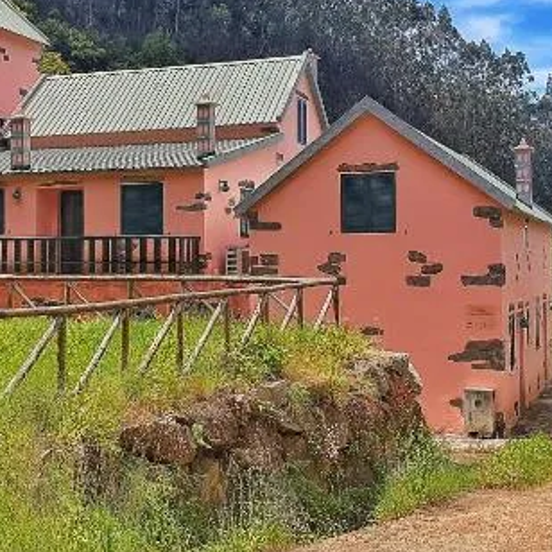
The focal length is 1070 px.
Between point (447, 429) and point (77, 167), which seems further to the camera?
point (77, 167)

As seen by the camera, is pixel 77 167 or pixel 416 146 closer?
pixel 416 146

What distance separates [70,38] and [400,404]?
53.6 meters

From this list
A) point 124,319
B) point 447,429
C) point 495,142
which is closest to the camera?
point 124,319

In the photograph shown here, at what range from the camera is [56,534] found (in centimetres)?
776

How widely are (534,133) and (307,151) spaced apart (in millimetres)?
53814

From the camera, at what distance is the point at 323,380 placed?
1329cm

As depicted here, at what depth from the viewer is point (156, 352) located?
11.5 m

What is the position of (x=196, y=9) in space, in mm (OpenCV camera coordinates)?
(-5682, -19040, 75326)

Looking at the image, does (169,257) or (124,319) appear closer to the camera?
(124,319)

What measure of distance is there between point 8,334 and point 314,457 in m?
5.06

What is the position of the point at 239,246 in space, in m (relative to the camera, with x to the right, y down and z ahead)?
(-0.97, -0.78, 28.17)

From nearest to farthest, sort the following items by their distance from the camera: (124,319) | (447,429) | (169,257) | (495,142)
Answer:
(124,319)
(447,429)
(169,257)
(495,142)

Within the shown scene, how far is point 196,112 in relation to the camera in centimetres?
2933

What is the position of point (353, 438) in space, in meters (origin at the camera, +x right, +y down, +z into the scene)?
(0.96, 2.00, 13.44)

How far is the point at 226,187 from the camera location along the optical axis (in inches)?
1102

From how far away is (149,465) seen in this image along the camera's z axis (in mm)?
9566

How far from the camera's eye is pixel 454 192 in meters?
21.6

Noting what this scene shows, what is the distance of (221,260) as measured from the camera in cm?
2744

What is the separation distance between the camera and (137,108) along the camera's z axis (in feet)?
107

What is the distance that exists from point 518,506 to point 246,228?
42.9 feet

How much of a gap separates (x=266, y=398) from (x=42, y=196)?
17.7 metres

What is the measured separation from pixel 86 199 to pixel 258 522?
18.7 m
